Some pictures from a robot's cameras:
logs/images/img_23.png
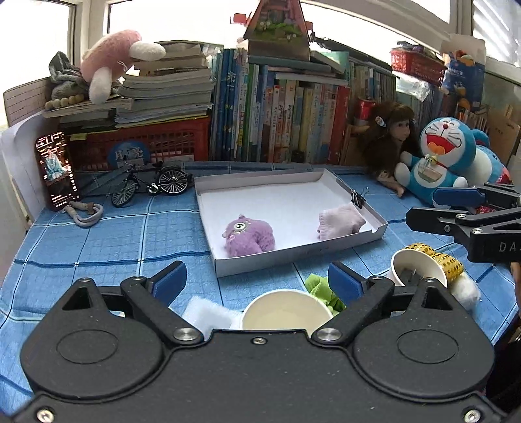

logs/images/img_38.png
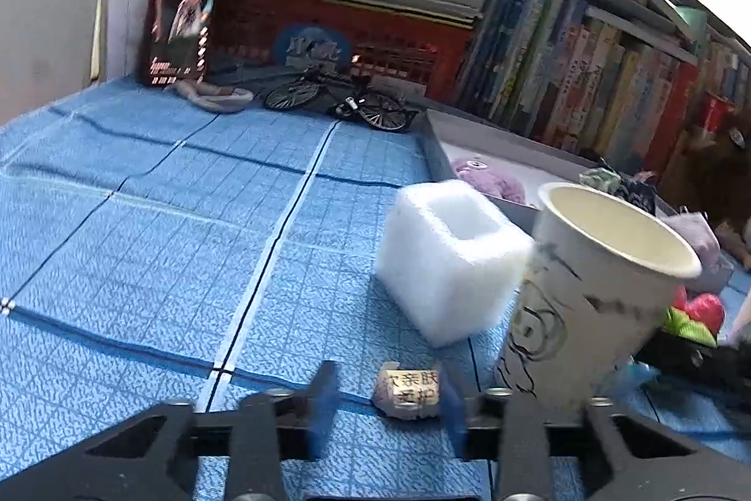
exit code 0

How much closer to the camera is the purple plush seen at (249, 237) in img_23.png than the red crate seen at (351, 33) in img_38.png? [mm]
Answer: 197mm.
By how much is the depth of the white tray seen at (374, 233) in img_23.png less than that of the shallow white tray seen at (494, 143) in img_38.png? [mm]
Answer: 142mm.
